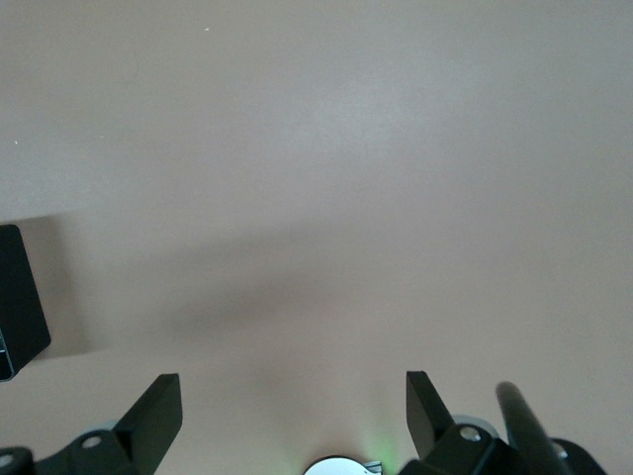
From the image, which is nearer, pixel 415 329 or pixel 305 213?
pixel 305 213

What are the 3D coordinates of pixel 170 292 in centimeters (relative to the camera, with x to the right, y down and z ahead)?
(-26.1, 9.4, 67.0)

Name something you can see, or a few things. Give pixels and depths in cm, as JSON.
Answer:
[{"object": "black block", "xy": [15, 297], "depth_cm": 59.8}]

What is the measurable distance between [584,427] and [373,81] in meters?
0.760

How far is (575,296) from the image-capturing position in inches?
26.91

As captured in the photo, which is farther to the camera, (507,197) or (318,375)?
(318,375)

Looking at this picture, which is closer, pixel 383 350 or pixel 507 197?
pixel 507 197

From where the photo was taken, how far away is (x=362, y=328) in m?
0.688

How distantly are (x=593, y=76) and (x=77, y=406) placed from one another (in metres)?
1.069

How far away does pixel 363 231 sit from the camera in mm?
656

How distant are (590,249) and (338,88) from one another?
0.521 m

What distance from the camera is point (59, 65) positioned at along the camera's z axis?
1.963 feet

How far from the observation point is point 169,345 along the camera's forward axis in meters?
0.689

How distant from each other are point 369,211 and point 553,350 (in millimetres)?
435

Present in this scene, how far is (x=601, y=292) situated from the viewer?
26.87 inches

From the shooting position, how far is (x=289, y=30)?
23.42 inches

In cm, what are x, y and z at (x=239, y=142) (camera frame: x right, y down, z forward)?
(-12.9, -15.9, 62.5)

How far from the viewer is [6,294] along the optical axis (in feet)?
1.905
